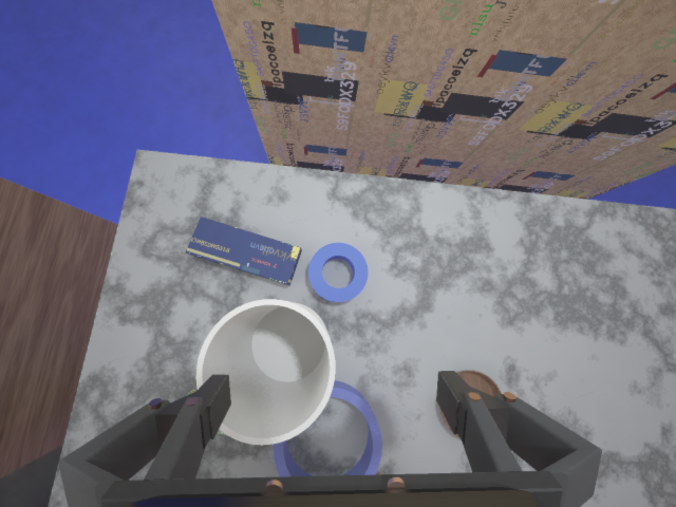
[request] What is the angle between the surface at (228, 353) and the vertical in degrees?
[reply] 0 deg
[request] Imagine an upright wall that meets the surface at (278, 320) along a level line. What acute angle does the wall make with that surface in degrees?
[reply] 90 deg
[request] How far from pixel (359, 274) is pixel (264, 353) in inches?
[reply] 5 in
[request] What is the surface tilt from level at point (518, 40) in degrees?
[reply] 90 deg
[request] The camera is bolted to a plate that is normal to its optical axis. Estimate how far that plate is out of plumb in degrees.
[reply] 79 deg
